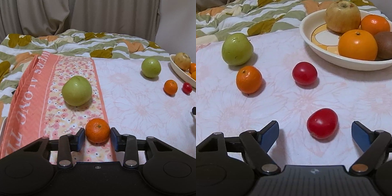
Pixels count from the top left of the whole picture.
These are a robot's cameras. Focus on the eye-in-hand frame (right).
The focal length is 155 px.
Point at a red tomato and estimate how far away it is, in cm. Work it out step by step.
Location: (322, 126)
Opposite edges: (306, 126), (338, 122)
Size in pixels = √((338 − 306)² + (126 − 122)²) = 32 px
Physical size ≈ 3.3 cm
Depth = focal length × physical size ÷ size in pixels = 155 × 3.3 ÷ 32 = 16.0 cm
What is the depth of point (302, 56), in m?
0.25
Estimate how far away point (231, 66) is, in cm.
23.8
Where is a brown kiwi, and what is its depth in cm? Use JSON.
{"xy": [390, 44], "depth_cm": 20.5}
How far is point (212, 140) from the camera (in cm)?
7.5
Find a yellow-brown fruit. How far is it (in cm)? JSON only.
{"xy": [343, 15], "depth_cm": 25.3}
